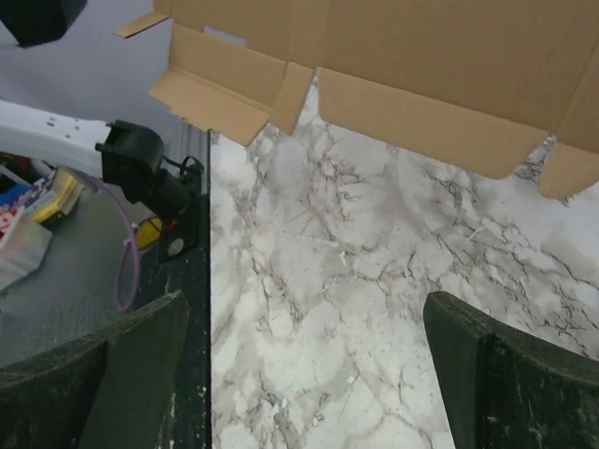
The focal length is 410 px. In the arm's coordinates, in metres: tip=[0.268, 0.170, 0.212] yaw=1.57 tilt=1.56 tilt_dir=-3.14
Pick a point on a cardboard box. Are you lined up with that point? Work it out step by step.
Cardboard box: pixel (463, 84)
Where the gripper would land if lowered straight down: (443, 427)
Error right in the picture ≈ 0.079 m
Error up in the picture ≈ 0.095 m
Picture right, in the arm's axes = (cos(yaw), sin(yaw)) = (cos(1.57), sin(1.57)) = (0.001, 1.000)
Picture up, in the arm's axes = (-sin(yaw), cos(yaw)) = (-1.000, 0.001)
Move = error right × picture right + error up × picture up = 0.079 × (0.001, 1.000) + 0.095 × (-1.000, 0.001) = (-0.095, 0.079) m
New position = tip + move = (0.268, 0.170) + (-0.095, 0.079) = (0.173, 0.249) m
Distance to move = √((-0.095)² + 0.079²) = 0.124 m
Lined up (within 0.02 m)? 0.124 ≥ 0.02, so no
